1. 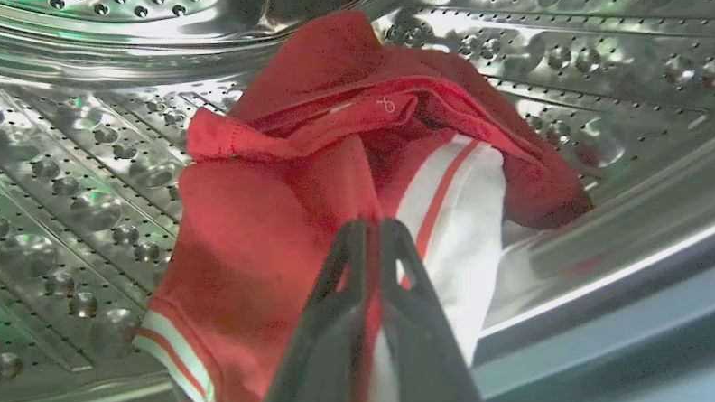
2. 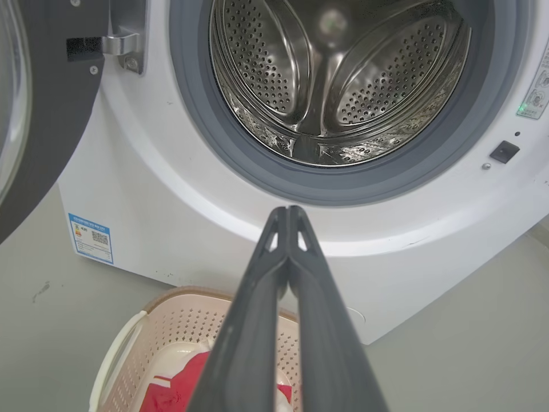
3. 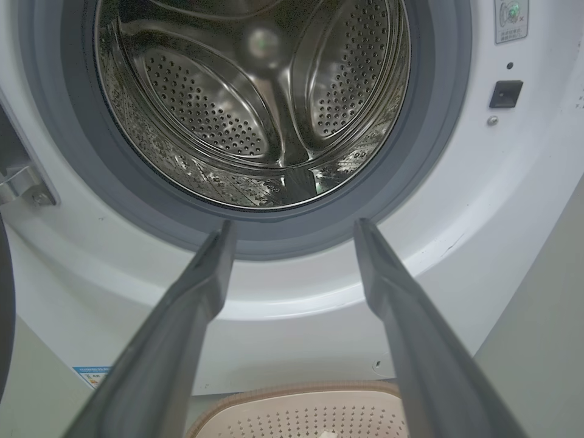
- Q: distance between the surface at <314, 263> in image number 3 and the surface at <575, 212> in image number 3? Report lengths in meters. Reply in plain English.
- It's about 0.976 m.
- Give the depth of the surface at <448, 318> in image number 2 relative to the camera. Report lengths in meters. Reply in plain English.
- 0.746 m, roughly.
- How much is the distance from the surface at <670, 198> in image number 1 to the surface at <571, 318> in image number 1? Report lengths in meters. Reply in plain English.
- Roughly 0.053 m.
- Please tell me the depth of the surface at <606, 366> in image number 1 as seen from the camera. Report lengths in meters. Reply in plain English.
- Estimated at 0.139 m.
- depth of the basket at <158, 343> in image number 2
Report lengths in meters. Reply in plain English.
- Maybe 0.452 m.
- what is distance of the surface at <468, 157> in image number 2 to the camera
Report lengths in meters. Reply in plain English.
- Roughly 0.307 m from the viewpoint.
